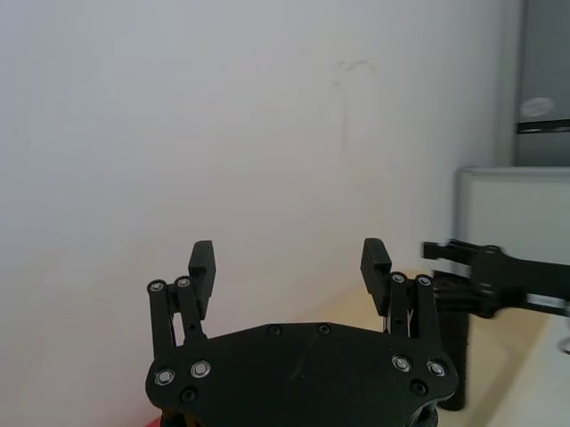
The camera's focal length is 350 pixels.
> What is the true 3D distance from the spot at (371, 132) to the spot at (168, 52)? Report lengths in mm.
397 mm
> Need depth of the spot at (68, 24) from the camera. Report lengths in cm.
26.7 cm
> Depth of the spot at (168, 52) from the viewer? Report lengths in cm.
32.7 cm
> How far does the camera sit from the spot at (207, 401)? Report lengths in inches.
4.1 in
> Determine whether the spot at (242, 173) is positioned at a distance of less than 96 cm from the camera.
yes
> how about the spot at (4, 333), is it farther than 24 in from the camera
no
